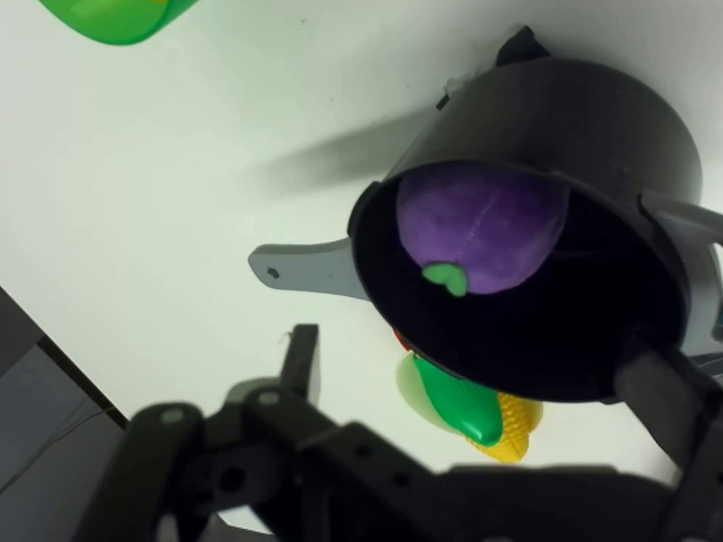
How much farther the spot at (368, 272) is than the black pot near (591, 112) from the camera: 4 cm.
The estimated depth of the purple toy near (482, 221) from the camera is 18 cm.
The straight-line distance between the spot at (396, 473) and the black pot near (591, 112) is 14 cm.
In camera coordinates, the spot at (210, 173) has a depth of 34 cm.
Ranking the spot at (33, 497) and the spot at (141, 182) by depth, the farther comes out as the spot at (33, 497).
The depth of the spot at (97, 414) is 254 cm.
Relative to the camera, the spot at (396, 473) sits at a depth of 9 cm.
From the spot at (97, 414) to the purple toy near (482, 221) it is 275 cm.
